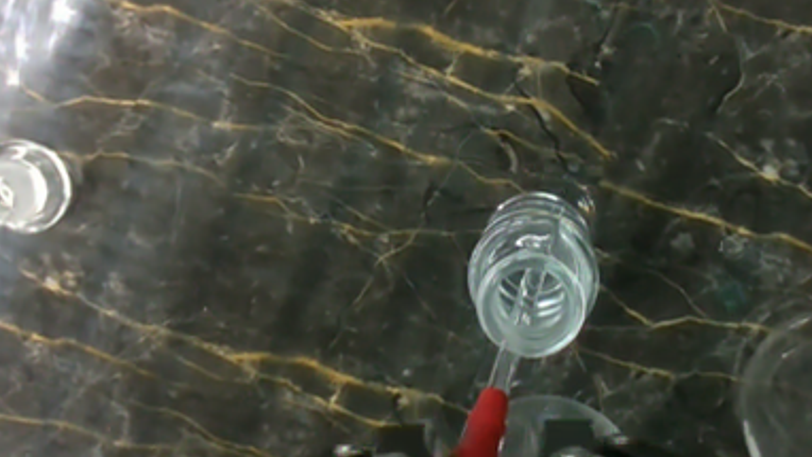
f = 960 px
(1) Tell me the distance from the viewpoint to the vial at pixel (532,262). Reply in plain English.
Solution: About 30.5 centimetres from the camera.
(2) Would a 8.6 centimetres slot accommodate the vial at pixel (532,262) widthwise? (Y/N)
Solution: Y.
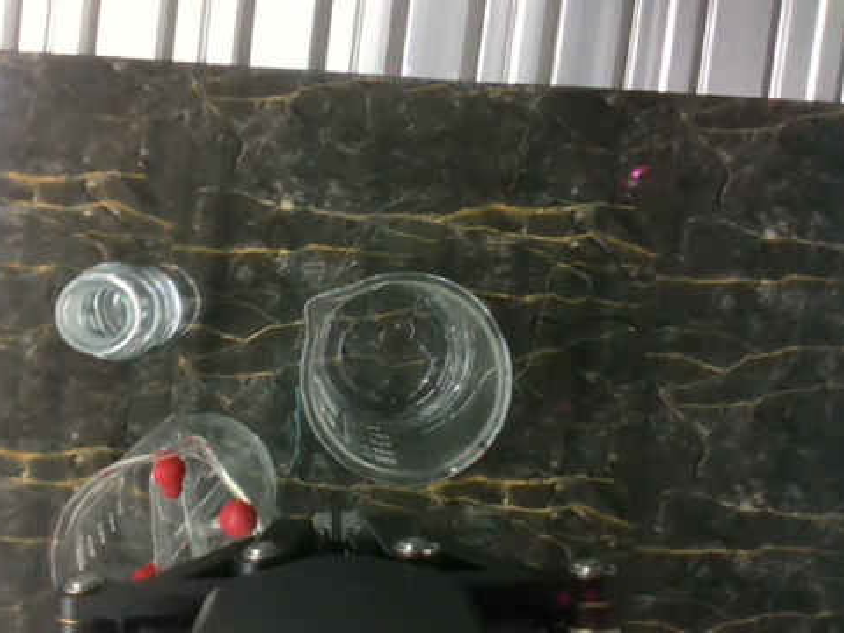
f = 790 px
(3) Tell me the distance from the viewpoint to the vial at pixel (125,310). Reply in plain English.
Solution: About 34.7 centimetres from the camera.
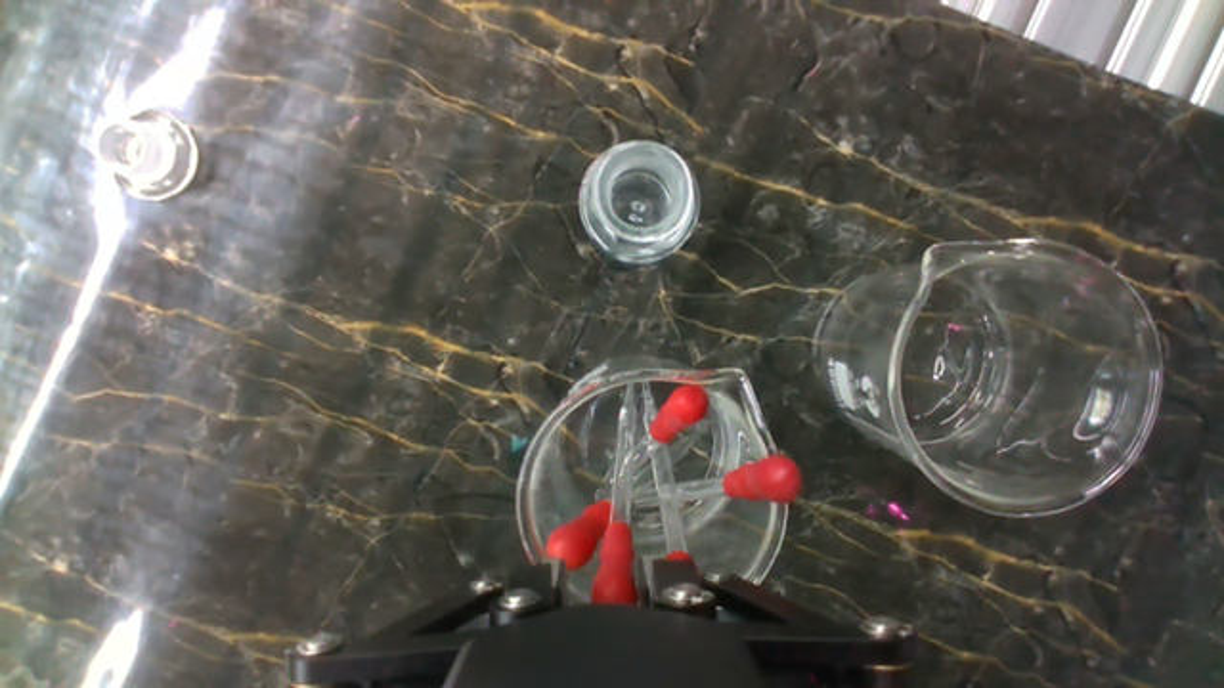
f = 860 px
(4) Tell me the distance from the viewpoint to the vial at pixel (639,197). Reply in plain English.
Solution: About 30.4 centimetres from the camera.
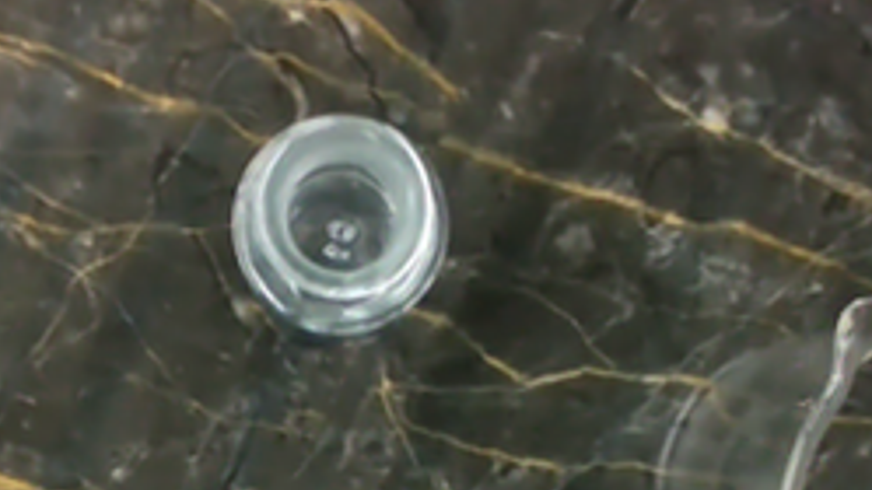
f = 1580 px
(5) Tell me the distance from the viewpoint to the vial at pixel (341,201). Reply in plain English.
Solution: About 30.7 centimetres from the camera.
